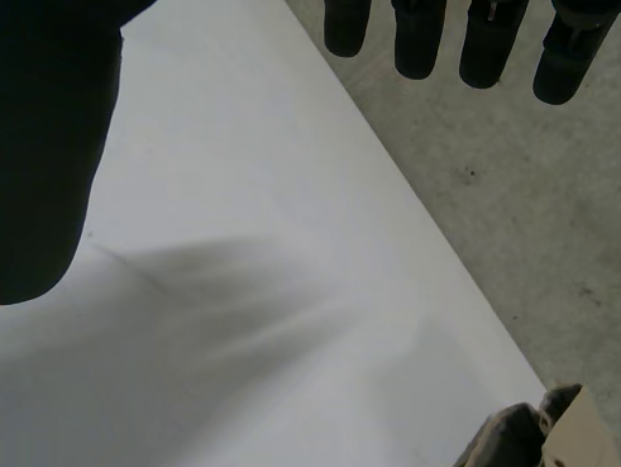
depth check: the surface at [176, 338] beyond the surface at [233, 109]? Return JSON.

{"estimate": false}

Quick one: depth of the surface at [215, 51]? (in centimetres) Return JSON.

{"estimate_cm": 44.8}

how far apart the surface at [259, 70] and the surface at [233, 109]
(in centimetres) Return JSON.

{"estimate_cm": 11.4}

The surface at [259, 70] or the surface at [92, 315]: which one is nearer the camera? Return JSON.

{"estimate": "surface at [92, 315]"}

